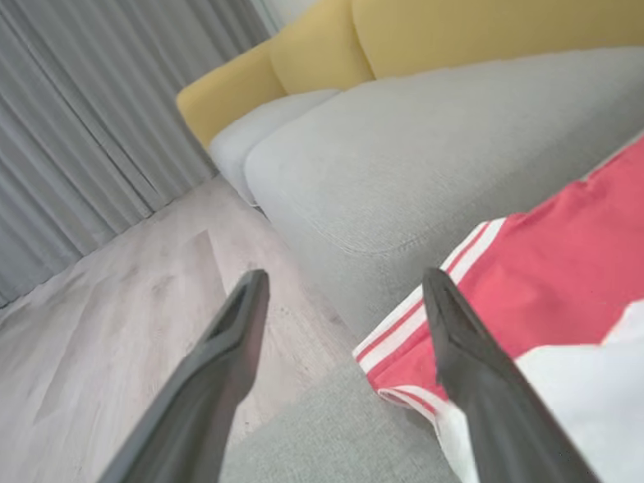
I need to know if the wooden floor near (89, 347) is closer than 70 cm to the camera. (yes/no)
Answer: No.
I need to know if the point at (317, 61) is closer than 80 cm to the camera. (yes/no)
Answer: No.
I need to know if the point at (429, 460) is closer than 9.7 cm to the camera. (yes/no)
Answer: No.
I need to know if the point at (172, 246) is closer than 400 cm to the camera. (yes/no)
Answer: Yes.
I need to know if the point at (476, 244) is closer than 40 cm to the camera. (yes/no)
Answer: Yes.
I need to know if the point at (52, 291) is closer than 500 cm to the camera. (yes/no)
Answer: Yes.
